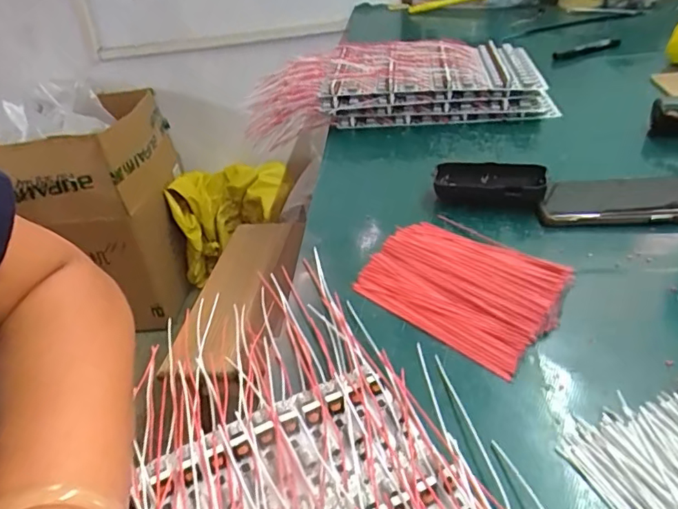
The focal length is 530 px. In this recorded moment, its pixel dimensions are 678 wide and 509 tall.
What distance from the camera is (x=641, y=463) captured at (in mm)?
279

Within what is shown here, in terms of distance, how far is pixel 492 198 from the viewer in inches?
20.28

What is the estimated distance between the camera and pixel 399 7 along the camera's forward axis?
3.958 feet

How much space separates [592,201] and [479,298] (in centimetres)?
25.1

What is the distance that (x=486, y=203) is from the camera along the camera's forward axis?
0.521 metres

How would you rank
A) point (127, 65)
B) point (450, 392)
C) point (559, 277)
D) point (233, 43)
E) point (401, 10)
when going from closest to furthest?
point (450, 392), point (559, 277), point (401, 10), point (233, 43), point (127, 65)

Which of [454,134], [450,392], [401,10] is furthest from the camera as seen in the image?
[401,10]

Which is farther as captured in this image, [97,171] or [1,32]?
[1,32]

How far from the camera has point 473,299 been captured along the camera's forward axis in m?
0.398

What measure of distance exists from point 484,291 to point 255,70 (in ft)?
3.412

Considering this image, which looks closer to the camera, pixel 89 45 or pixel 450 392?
pixel 450 392

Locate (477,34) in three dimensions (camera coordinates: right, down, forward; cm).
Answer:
(29.4, -46.7, 112.6)

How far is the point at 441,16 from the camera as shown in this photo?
111.2cm

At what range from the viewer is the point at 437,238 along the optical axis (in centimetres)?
45.8

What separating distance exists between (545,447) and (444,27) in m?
1.025

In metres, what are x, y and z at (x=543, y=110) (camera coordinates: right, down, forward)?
(0.260, -0.184, 0.674)

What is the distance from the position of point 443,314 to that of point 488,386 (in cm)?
6.6

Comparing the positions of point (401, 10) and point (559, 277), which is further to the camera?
point (401, 10)

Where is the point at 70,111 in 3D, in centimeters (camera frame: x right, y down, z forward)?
(-70.6, -37.6, 139.2)

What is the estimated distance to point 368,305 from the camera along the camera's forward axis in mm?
416

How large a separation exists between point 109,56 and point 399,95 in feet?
3.564

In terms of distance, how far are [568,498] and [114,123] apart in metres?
1.417

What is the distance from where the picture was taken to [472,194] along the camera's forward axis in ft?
1.699
